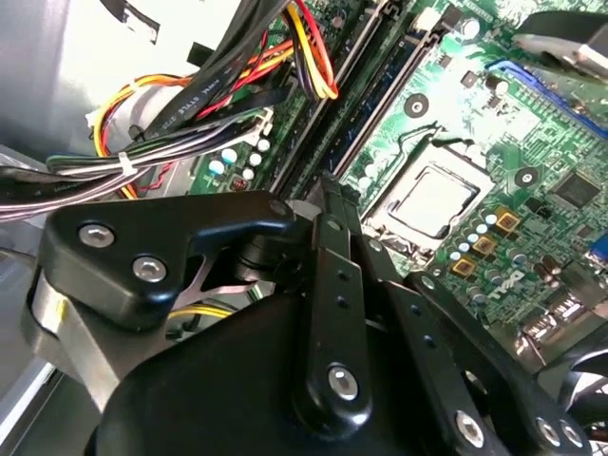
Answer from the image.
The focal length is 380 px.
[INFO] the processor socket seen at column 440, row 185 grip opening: 6cm
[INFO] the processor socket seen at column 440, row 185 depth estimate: 20cm
